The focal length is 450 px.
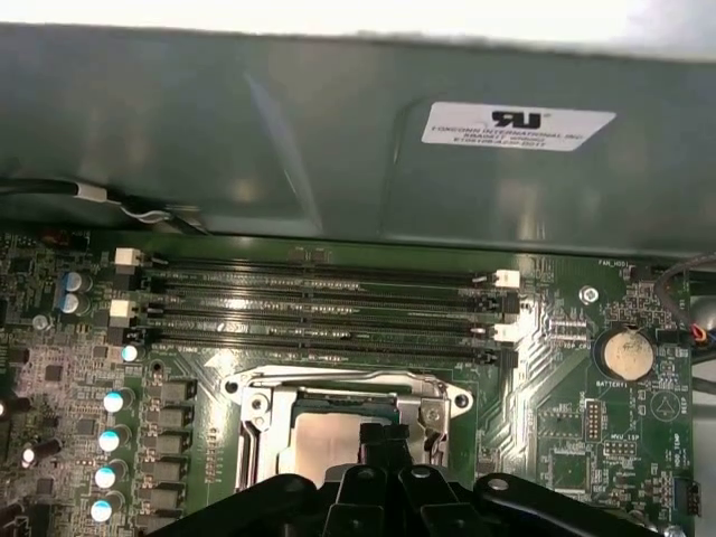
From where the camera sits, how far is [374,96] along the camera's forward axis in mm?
71

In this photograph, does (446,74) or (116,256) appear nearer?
(446,74)

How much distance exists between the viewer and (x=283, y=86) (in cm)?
7.0

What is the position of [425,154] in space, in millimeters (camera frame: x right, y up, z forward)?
(15, 25, 94)

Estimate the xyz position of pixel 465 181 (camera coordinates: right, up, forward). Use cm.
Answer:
(2.7, 2.3, 11.0)

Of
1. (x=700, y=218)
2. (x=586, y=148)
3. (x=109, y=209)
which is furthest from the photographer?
(x=109, y=209)

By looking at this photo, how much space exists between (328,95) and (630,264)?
6.66 inches

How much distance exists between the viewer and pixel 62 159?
0.389 ft

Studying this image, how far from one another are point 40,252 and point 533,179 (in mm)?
195

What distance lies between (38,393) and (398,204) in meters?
0.167

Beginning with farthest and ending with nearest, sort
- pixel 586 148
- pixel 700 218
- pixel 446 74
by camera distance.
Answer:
1. pixel 700 218
2. pixel 586 148
3. pixel 446 74

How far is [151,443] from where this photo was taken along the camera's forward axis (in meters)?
0.178

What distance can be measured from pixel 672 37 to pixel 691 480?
0.204 m

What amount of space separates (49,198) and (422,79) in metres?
0.143

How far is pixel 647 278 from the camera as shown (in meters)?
0.186

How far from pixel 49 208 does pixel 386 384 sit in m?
0.144

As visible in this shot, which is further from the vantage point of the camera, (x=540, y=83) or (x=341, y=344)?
(x=341, y=344)

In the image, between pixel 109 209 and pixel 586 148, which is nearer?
pixel 586 148

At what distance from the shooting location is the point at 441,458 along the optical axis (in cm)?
17.2

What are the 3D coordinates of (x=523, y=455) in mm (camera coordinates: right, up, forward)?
(68, -74, 179)

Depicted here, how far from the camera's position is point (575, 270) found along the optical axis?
0.613 feet

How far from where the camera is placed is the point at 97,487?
0.581ft

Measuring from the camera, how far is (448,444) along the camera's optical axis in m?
0.176
